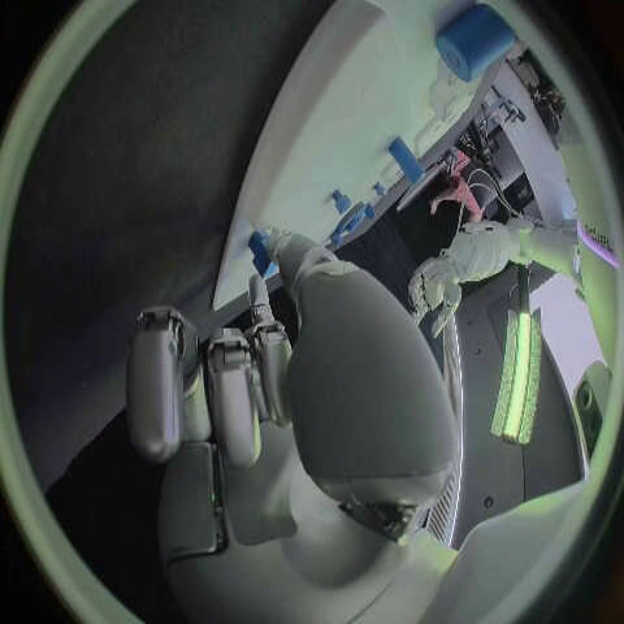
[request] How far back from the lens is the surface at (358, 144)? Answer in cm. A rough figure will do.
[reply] ~9 centimetres
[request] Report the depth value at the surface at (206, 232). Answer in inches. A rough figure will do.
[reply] ~4 inches
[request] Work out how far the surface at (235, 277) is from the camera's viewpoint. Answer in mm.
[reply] ~158 millimetres
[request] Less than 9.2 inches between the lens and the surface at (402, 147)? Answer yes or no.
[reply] yes
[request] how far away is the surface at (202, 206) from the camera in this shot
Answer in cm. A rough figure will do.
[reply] ~7 centimetres
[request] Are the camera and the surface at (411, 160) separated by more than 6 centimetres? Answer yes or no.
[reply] yes
